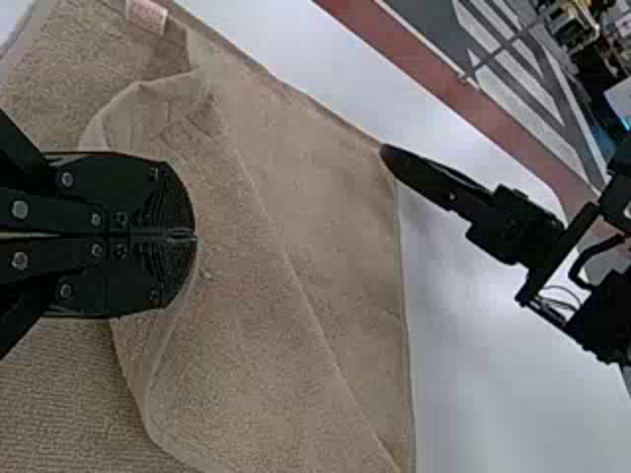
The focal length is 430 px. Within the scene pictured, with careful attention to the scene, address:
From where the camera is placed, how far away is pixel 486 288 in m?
0.503

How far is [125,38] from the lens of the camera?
307 mm

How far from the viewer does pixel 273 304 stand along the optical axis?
0.284m

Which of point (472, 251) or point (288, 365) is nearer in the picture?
point (288, 365)

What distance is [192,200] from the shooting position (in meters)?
0.285

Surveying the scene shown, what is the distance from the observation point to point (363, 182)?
428mm

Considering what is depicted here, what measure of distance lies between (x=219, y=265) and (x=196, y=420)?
0.302 ft

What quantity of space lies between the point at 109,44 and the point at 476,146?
543 millimetres

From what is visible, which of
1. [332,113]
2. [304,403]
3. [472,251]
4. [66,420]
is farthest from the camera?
[472,251]

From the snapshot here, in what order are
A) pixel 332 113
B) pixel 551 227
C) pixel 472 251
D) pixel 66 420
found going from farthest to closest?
pixel 472 251 > pixel 332 113 > pixel 551 227 > pixel 66 420

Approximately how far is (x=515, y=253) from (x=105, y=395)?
0.313 m

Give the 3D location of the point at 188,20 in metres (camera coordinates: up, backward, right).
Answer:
(0.181, -0.362, -0.106)

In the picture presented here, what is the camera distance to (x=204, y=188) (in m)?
0.293

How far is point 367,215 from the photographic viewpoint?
409 mm

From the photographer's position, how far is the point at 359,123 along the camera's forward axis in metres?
0.472

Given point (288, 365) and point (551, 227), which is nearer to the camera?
point (288, 365)

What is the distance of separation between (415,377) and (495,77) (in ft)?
14.510

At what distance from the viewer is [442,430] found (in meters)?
0.355

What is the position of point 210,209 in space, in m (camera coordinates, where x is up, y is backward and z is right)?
(0.018, -0.288, -0.069)

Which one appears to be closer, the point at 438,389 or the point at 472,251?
the point at 438,389

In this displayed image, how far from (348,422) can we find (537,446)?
276mm

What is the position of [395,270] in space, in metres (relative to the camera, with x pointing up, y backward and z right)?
(-0.033, -0.403, 0.076)

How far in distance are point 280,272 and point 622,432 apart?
59.4 cm
